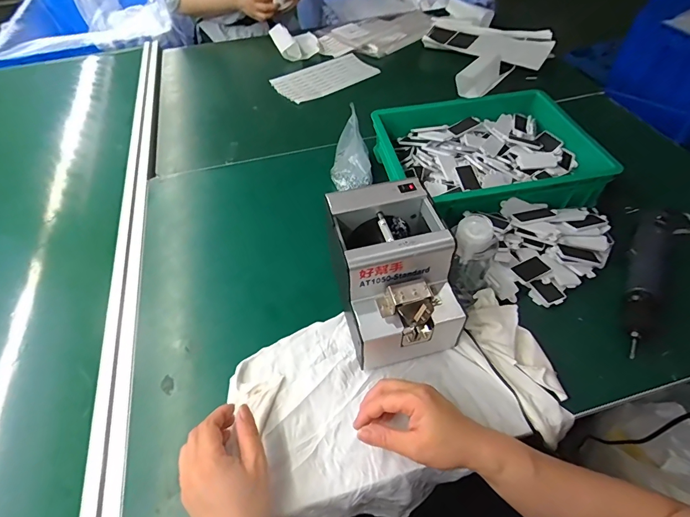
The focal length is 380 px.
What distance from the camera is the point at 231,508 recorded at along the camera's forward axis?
346 millimetres

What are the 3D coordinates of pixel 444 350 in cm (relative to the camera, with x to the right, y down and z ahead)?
(12.8, 11.8, 49.2)

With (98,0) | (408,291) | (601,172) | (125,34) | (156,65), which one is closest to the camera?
(408,291)

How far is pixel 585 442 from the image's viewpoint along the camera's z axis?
796mm

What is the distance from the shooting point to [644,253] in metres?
0.553

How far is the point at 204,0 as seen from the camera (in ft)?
3.646

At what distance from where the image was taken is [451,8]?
1.124 meters

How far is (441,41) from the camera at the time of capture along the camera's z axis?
97.6cm

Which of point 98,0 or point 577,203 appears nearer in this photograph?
point 577,203

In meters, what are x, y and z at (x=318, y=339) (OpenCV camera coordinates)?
(-0.035, 0.108, 0.509)

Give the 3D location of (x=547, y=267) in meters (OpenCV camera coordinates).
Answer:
(0.291, 0.013, 0.552)

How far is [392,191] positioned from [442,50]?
716 millimetres

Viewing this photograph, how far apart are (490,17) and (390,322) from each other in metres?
0.992

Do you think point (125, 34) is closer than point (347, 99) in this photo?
No

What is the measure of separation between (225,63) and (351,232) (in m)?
1.084

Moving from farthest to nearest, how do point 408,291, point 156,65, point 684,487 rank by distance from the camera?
point 156,65
point 684,487
point 408,291

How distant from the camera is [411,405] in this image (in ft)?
1.280

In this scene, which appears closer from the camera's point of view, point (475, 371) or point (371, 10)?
point (475, 371)

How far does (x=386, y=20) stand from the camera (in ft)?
3.730

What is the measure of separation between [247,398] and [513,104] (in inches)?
27.55

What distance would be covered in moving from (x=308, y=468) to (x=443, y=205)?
399 millimetres

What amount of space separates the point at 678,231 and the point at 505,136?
0.307m

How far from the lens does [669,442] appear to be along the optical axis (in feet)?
2.317
